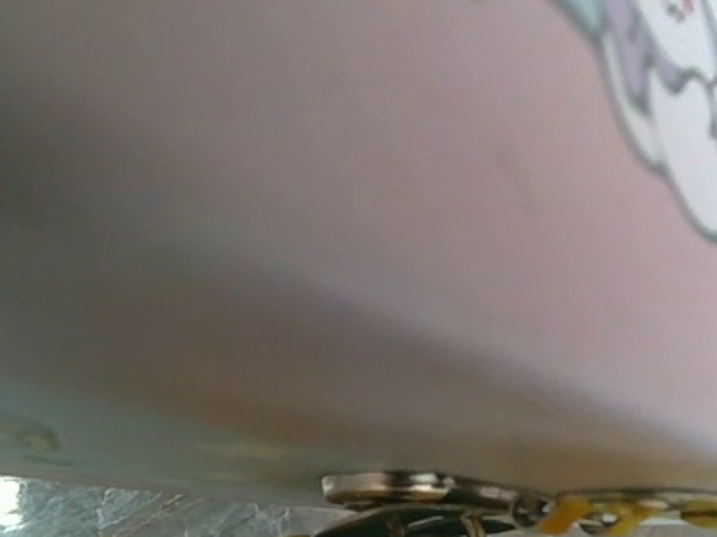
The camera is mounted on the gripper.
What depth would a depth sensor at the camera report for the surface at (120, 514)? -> 16.2 cm
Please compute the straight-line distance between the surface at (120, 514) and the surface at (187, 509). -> 1.7 cm
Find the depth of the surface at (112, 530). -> 16.1 cm
